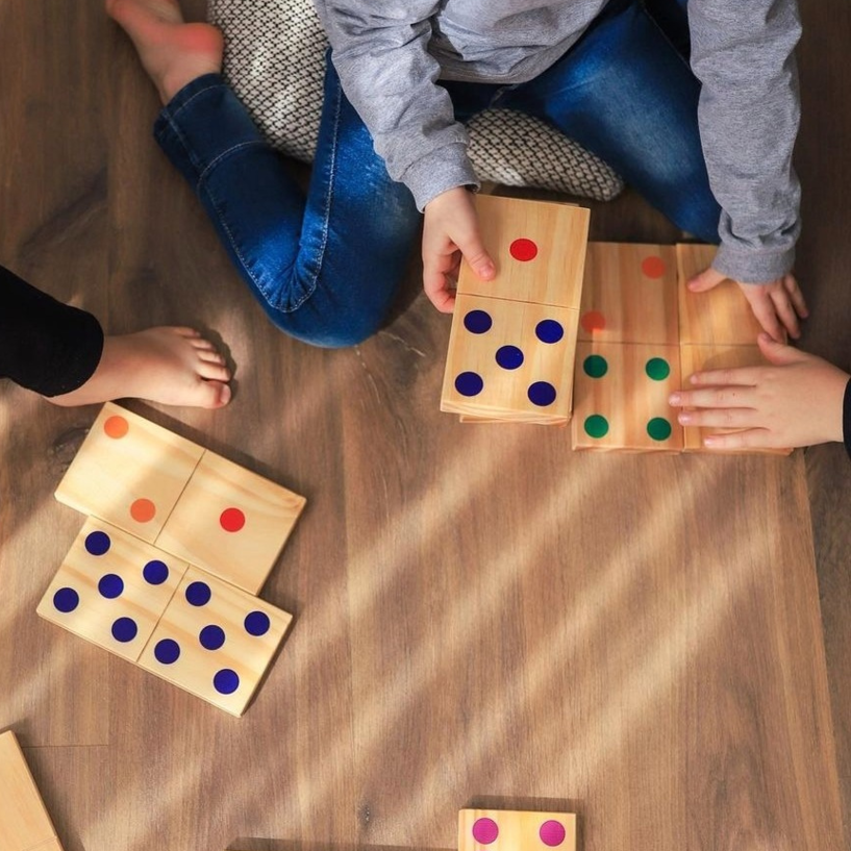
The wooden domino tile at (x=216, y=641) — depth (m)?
1.30 m
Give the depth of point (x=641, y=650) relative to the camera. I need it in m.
1.31 m
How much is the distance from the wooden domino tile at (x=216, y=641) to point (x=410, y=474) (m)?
0.19 m
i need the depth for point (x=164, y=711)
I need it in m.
1.30 m
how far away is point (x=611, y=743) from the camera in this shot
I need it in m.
1.29 m
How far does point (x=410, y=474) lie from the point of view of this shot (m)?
1.34 m
